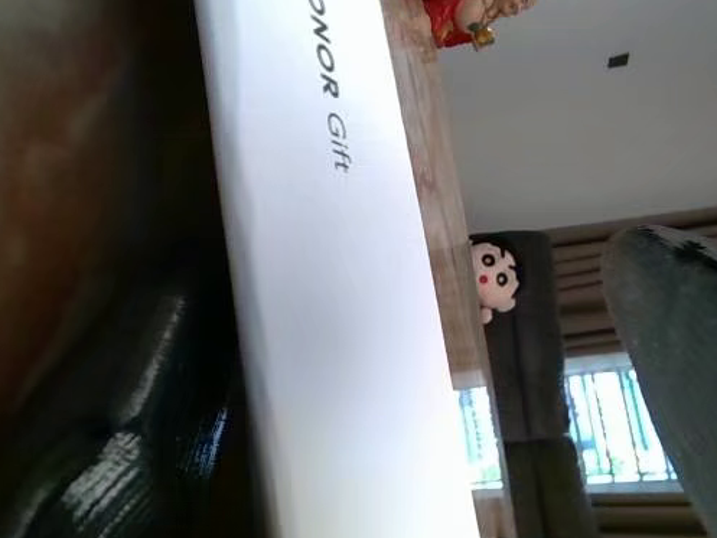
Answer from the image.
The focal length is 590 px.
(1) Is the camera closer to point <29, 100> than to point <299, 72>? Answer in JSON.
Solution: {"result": true}
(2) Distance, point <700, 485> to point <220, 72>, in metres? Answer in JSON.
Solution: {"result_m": 0.086}
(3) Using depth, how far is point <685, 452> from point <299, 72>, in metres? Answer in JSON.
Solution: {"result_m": 0.081}
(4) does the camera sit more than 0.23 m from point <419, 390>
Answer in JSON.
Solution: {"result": false}
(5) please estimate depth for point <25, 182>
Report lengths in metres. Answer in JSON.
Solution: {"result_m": 0.069}
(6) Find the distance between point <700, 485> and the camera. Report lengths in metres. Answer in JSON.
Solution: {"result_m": 0.080}
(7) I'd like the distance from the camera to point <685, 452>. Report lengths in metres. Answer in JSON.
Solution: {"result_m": 0.083}
